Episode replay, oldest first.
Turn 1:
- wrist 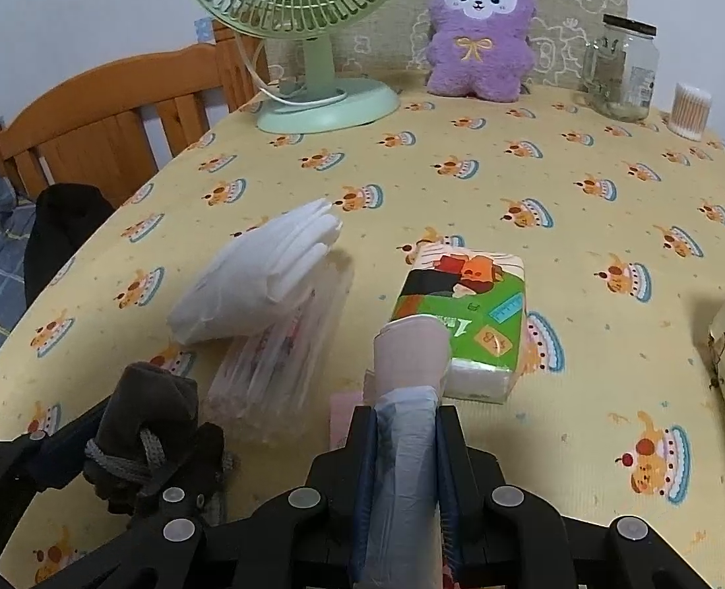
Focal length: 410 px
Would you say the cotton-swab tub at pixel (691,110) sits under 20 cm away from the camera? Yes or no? no
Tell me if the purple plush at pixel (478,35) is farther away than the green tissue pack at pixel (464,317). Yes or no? yes
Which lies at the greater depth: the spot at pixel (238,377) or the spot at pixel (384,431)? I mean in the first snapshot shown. the spot at pixel (238,377)
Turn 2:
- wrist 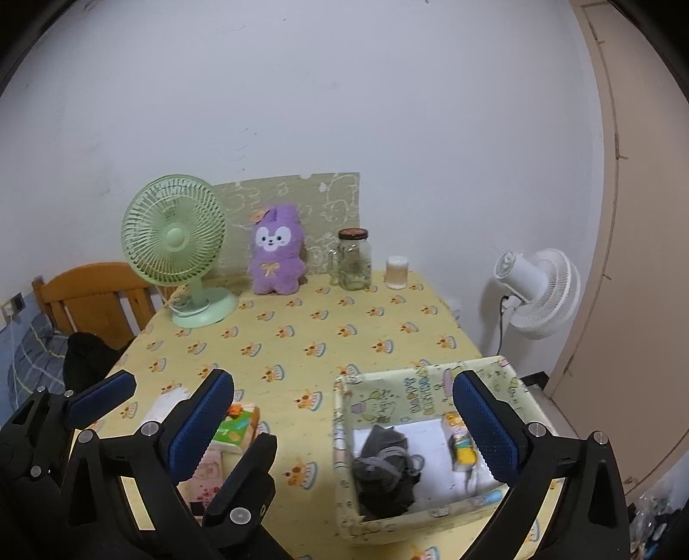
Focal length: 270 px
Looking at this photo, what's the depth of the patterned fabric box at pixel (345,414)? Looks like 22.4 cm.
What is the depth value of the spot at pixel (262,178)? Close to 61.1 cm.
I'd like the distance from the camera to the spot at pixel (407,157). 61.6 cm from the camera.
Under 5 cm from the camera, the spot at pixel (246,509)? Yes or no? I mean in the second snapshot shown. no
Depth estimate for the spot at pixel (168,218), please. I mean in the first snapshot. Approximately 29.9 cm.
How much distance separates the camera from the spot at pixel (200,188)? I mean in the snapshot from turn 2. The spot at pixel (200,188) sits about 39.5 cm away.
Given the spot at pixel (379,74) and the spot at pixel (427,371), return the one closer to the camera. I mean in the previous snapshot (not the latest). It's the spot at pixel (427,371).
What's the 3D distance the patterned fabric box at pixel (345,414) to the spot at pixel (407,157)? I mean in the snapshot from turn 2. approx 63.5 cm
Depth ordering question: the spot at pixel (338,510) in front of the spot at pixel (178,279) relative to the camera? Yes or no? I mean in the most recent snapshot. yes
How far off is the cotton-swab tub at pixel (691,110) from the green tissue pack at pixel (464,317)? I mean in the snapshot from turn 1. It's about 49.6 cm.
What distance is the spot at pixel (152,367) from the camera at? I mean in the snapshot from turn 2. Around 38.8 cm.
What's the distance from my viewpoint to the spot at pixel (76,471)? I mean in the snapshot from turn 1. 11.3 cm, roughly.
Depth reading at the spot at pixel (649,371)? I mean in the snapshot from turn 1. Approximately 15.2 cm.
